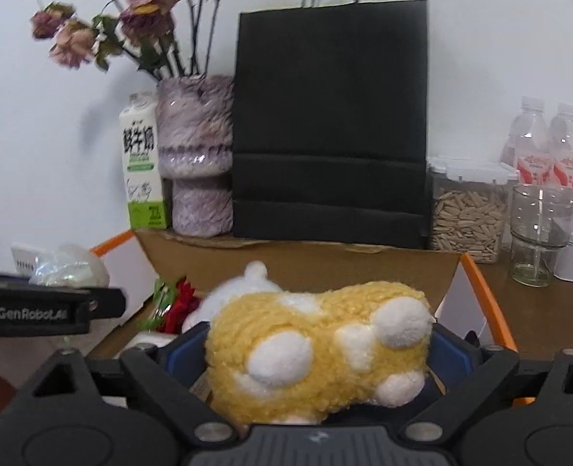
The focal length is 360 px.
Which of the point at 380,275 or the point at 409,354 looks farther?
the point at 380,275

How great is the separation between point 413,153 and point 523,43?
273 mm

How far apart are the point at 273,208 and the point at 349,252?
0.642ft

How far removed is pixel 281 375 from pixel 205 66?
19.43 inches

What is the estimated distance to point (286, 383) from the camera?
10.7cm

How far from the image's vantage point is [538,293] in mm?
335

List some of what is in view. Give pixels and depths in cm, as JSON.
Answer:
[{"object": "yellow-and-white plush toy", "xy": [320, 352], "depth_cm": 11.3}, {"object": "cardboard box", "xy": [300, 261], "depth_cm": 32.0}]

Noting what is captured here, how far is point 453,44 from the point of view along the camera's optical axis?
429 mm

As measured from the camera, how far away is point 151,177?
1.847 feet

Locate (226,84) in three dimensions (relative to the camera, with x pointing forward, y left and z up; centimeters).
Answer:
(48.1, 8.9, 21.3)

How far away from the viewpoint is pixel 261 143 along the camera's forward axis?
462 millimetres

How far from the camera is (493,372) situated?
0.071 m

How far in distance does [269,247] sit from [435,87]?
0.351 metres

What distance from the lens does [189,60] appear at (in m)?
0.474

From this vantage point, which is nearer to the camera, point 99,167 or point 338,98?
point 338,98

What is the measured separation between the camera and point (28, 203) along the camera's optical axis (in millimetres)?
876

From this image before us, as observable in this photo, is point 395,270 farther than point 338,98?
No

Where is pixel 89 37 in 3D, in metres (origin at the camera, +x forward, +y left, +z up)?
(0.404, 0.291, 0.280)
